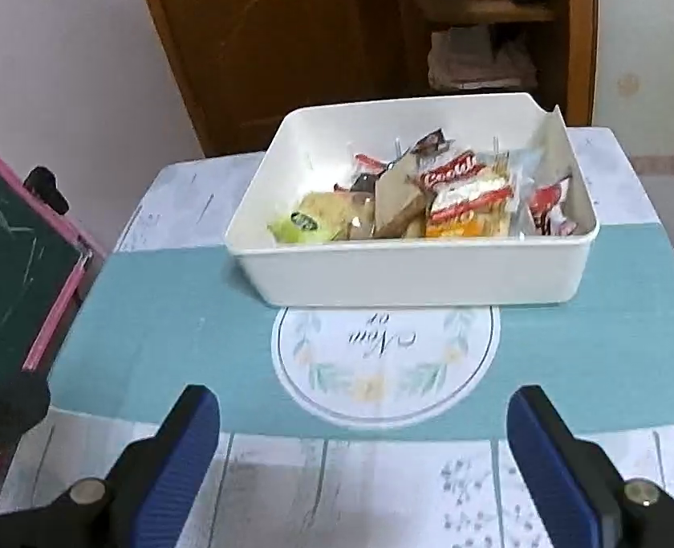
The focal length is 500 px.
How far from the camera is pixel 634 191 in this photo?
0.477 m

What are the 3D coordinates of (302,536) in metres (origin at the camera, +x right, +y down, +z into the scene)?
(-0.026, 0.187, 0.314)

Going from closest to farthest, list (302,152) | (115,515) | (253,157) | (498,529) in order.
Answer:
(115,515)
(498,529)
(302,152)
(253,157)

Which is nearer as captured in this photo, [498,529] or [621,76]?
[498,529]

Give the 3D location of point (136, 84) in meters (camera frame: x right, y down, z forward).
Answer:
(-0.672, -0.618, 1.444)

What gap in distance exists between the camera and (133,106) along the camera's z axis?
144.3 cm

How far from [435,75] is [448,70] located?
0.040 metres

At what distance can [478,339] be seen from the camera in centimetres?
39.8

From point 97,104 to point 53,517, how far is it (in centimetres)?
147.8

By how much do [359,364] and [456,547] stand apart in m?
0.174

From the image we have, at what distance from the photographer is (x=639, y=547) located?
0.060 meters

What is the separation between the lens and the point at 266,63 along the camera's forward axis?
1.604 metres

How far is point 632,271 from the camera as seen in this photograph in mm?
405

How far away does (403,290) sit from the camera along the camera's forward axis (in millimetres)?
414

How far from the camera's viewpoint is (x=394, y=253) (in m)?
0.380

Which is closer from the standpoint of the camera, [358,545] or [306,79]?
[358,545]

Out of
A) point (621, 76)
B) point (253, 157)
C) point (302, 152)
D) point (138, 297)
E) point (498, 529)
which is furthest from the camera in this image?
point (621, 76)

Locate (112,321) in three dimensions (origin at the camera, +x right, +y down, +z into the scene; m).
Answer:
(-0.253, 0.055, 0.511)

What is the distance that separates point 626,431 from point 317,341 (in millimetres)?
271

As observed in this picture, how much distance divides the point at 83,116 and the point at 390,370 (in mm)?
1245

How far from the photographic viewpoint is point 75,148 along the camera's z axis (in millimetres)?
1202

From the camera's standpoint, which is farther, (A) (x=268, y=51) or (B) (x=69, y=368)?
(A) (x=268, y=51)

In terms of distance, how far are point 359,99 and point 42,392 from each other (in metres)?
1.667
